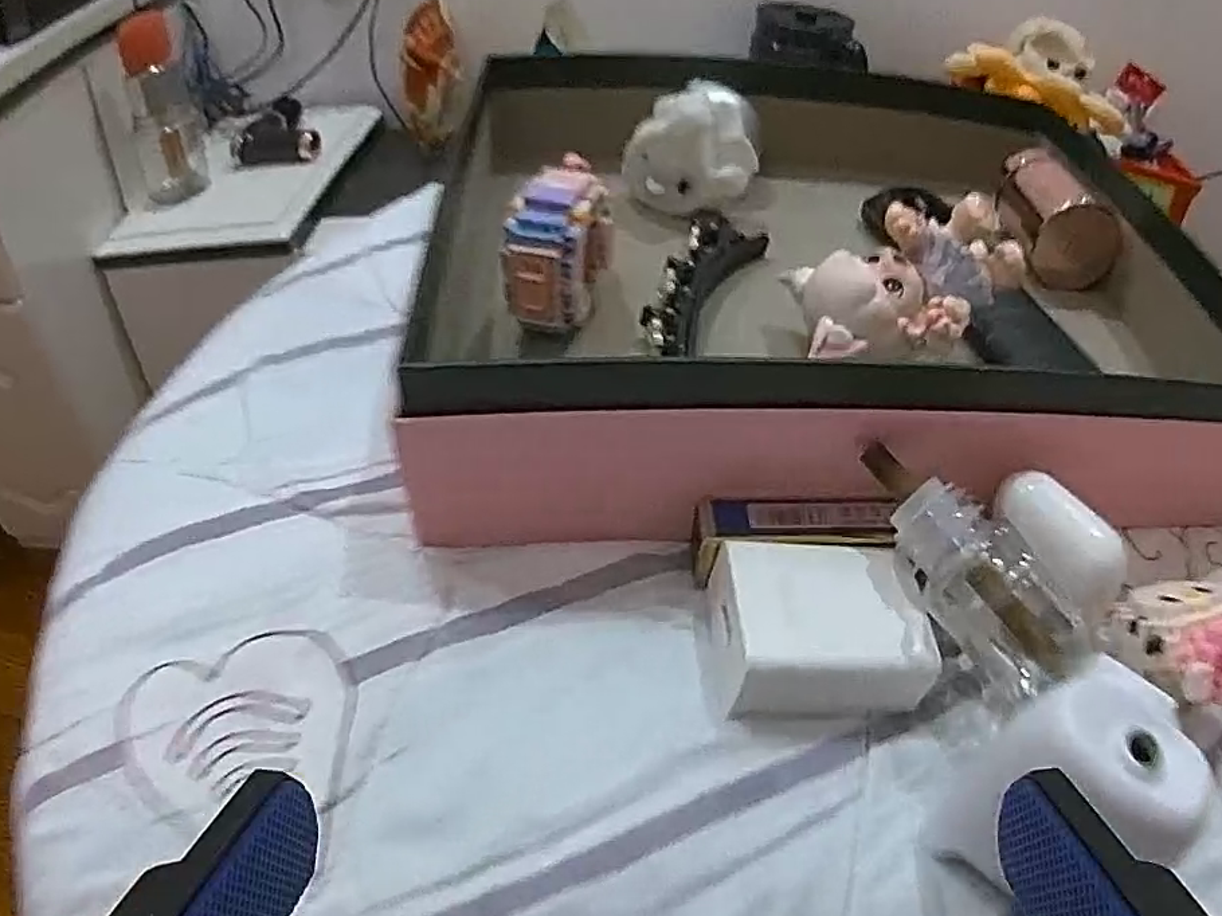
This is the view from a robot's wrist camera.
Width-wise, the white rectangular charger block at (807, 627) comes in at 6 centimeters.
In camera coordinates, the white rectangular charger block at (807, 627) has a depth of 19 centimeters.
